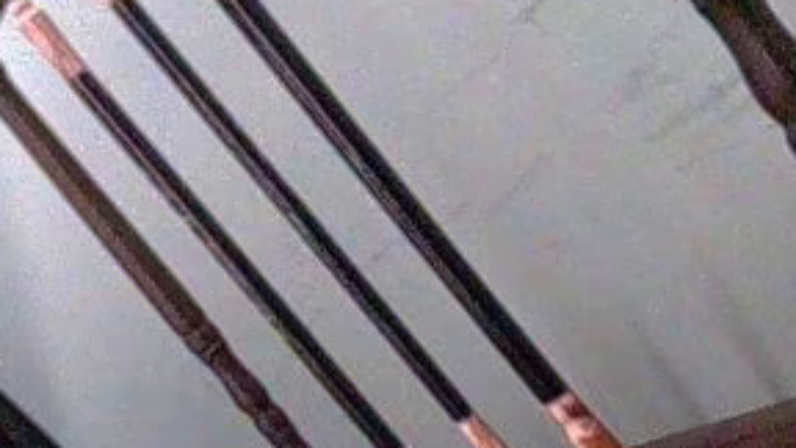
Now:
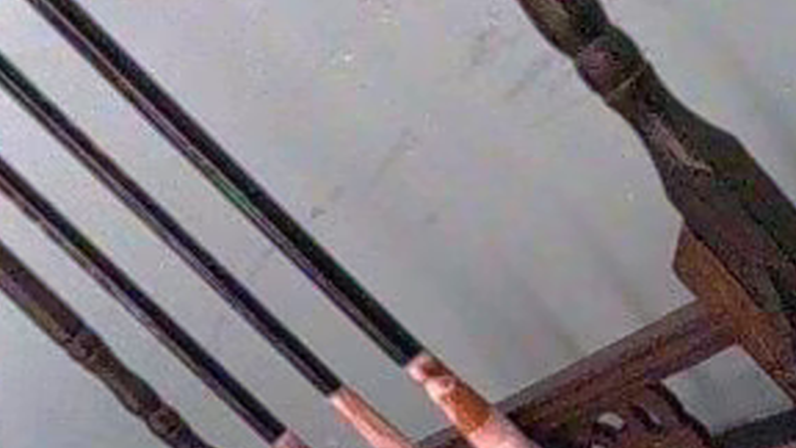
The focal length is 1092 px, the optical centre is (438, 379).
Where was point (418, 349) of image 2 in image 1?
[562, 389]
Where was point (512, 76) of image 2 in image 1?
[664, 116]
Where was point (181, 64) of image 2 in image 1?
[320, 65]
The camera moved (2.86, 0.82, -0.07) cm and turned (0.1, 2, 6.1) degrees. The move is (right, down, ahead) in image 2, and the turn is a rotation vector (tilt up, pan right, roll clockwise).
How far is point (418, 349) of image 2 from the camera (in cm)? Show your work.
In image 1: (562, 389)
Lens distortion: small
Without the rotation = (562, 389) rotated by (-0.1, -2, -6.1) degrees = (524, 380)
Disparity in x = 524 − 418 = 106 px
Pixels from centre = 524 − 438 = 86 px
Depth = (focal length × move right − pixels from centre × move ahead) ÷ disparity = (1092 × 2.86 − 86 × (-0.07)) ÷ 106 = (3123.12 − (-6.02)) ÷ 106 = 3129.14 ÷ 106 = 29.5 cm
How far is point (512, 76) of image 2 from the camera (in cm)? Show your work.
In image 1: (664, 116)
Lens distortion: small
Without the rotation = (664, 116) rotated by (-0.1, -2, -6.1) degrees = (596, 99)
Disparity in x = 596 − 512 = 84 px
Pixels from centre = 596 − 438 = 158 px
Depth = (focal length × move right − pixels from centre × move ahead) ÷ disparity = (1092 × 2.86 − 158 × (-0.07)) ÷ 84 = (3123.12 − (-11.06)) ÷ 84 = 3134.18 ÷ 84 = 37.3 cm
